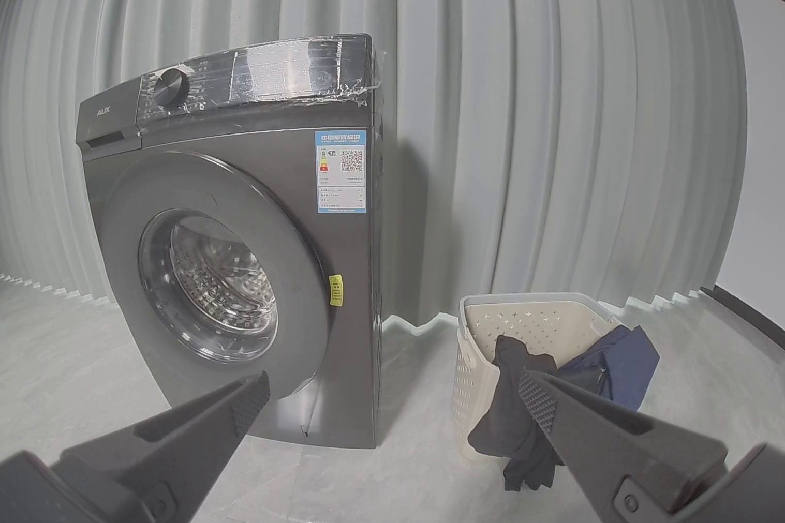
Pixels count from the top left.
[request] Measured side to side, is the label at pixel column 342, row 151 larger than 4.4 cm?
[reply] yes
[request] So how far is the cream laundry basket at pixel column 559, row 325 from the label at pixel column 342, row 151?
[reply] 71.2 cm
